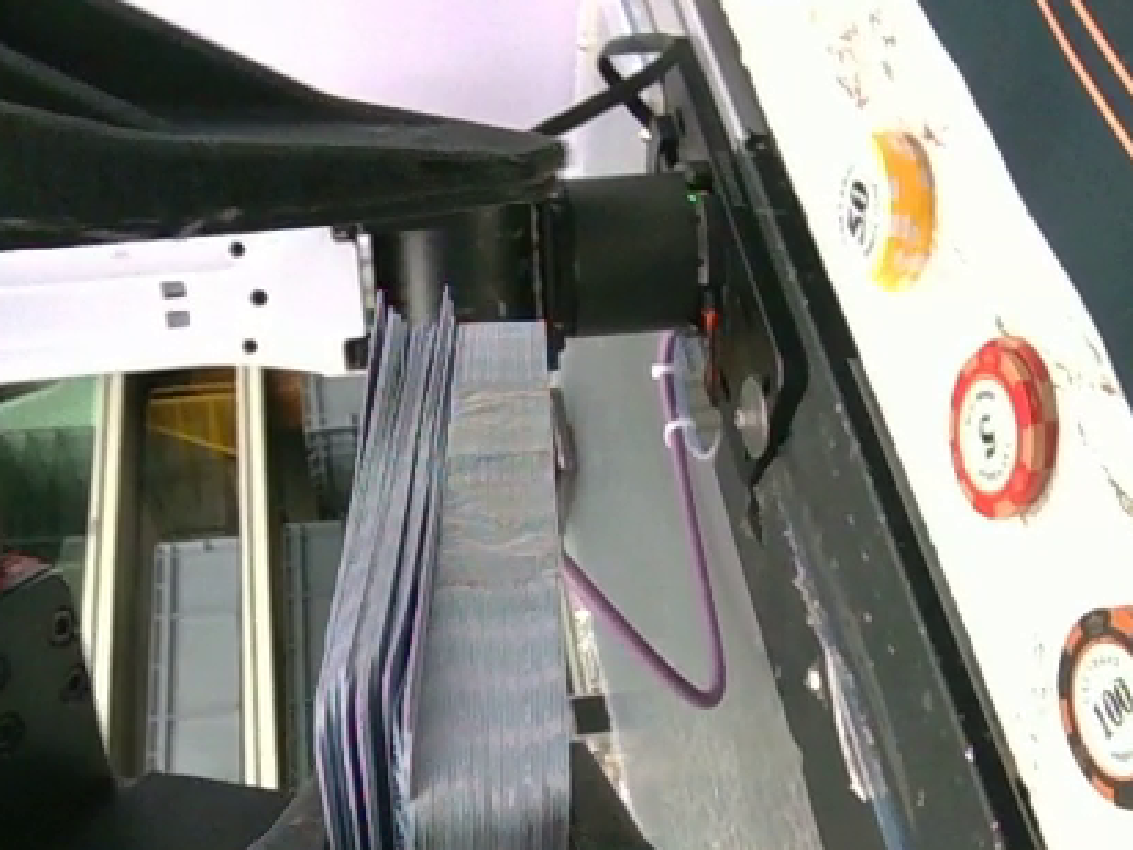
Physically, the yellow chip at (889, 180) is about 38 millimeters in length.
